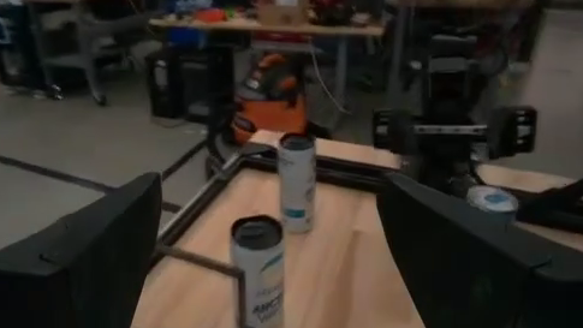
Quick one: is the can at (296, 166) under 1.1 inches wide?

no

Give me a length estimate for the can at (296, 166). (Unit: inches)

6.2 inches

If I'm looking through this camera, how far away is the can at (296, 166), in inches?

22.5 inches

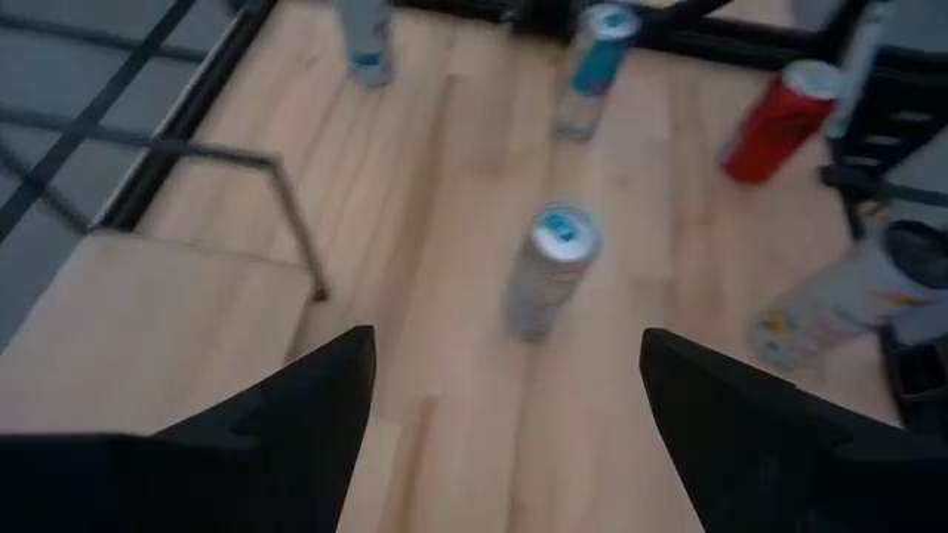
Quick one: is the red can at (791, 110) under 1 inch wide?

no

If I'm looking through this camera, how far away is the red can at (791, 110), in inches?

18.2 inches

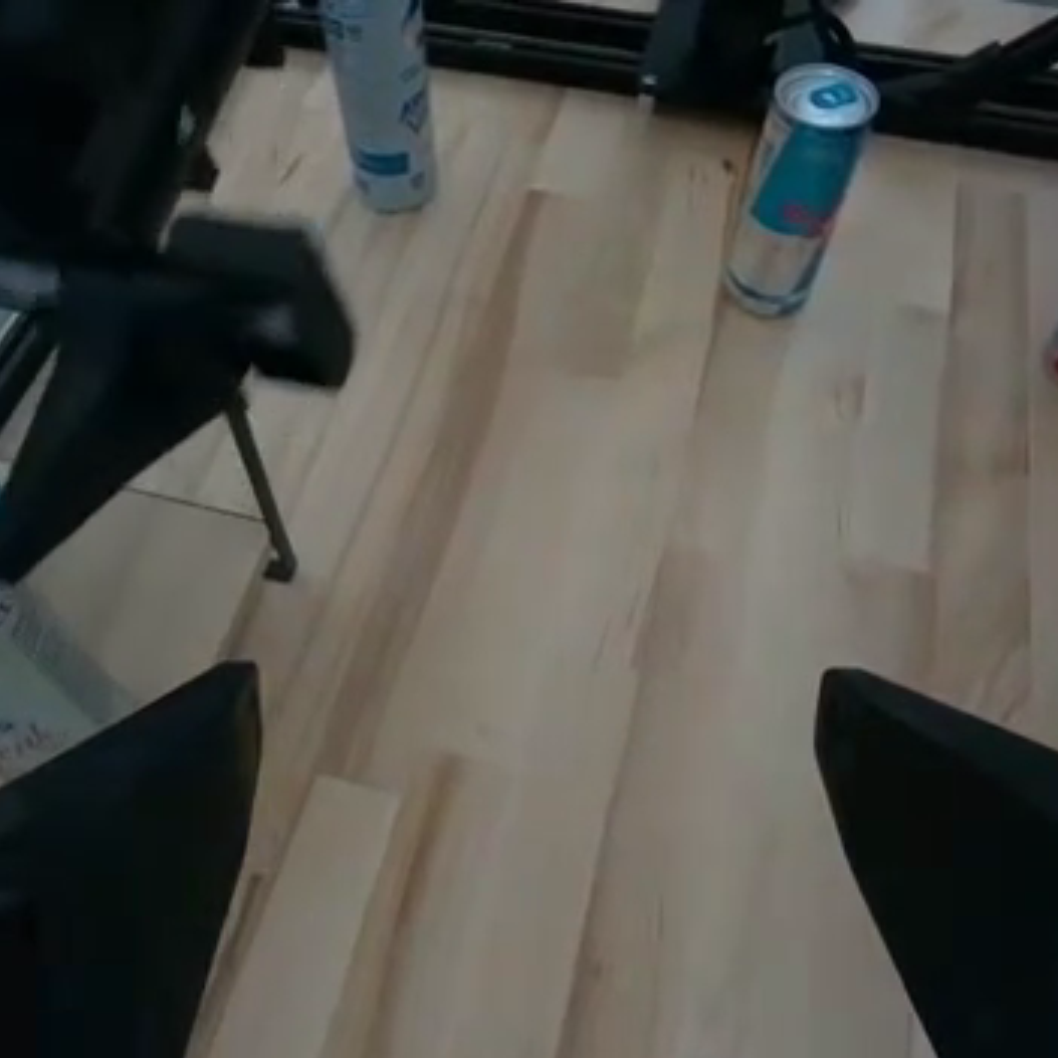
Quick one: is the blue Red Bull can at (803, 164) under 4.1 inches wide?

yes

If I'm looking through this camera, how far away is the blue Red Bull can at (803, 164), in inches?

20.1 inches

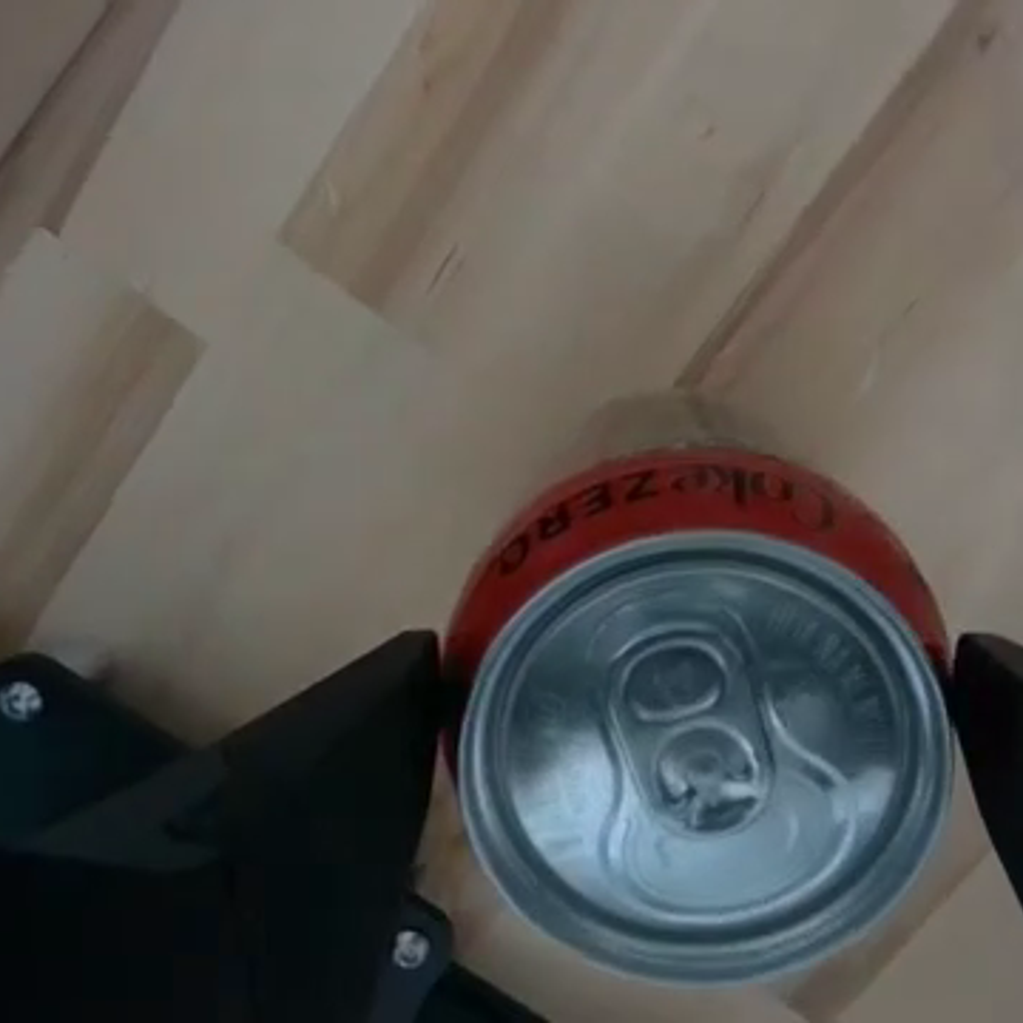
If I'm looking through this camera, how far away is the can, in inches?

3.9 inches

